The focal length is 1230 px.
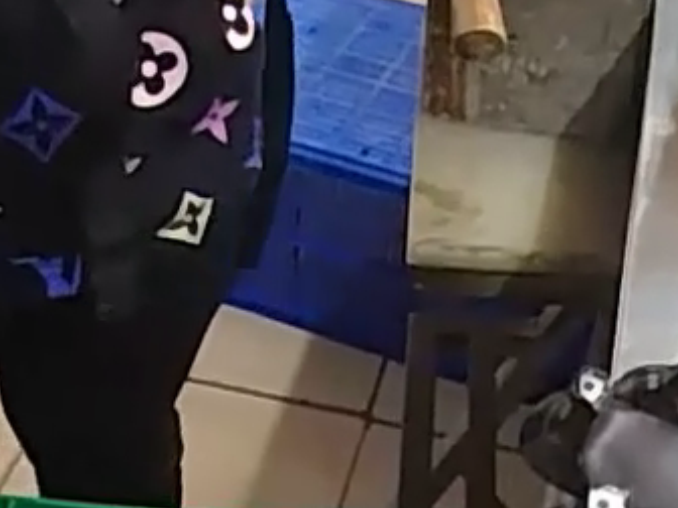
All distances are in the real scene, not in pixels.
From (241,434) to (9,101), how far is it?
116.2cm

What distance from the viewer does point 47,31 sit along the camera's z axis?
56.4 centimetres

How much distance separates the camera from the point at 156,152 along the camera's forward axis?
659mm

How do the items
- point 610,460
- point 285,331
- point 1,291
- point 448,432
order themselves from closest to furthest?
point 610,460
point 1,291
point 448,432
point 285,331

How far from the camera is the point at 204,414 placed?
5.594ft

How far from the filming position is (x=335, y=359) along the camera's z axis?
1750mm

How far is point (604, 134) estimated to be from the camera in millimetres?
886

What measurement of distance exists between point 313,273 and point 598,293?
2.976 ft

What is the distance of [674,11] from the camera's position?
80.9cm

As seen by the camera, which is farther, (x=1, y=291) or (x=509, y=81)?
(x=509, y=81)

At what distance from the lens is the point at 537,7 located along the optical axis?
83.3 centimetres

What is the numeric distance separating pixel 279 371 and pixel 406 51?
19.51 inches

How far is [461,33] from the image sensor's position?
720mm

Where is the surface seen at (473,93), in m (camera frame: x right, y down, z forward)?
(0.098, -0.117, 0.896)

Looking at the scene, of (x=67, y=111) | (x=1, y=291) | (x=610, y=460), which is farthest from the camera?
(x=1, y=291)

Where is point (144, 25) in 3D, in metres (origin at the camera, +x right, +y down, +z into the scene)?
(-0.097, -0.114, 0.619)

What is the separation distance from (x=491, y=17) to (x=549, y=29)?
14.4 centimetres

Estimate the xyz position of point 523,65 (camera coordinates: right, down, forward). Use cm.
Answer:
(13.1, -13.4, 86.8)

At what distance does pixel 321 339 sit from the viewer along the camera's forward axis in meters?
1.762

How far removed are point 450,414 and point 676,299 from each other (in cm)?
102.4

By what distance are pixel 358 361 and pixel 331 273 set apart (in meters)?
0.136

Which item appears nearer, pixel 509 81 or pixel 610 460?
pixel 610 460
